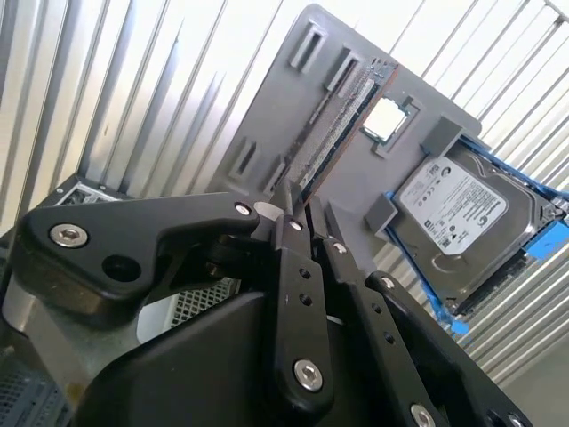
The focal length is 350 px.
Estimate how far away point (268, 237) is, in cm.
11.3
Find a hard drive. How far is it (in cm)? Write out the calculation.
Pixel: (467, 218)
Edge pixels: (419, 272), (511, 174)
Span in the image = sqrt((511 - 419)^2 + (272 - 174)^2) = 134 px
True span ≈ 10.1 cm
Distance from the camera = focal length * true span / span in the image = 350 * 10.1 / 134 = 26.4 cm
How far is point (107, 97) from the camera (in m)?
0.30
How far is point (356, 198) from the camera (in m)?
0.37
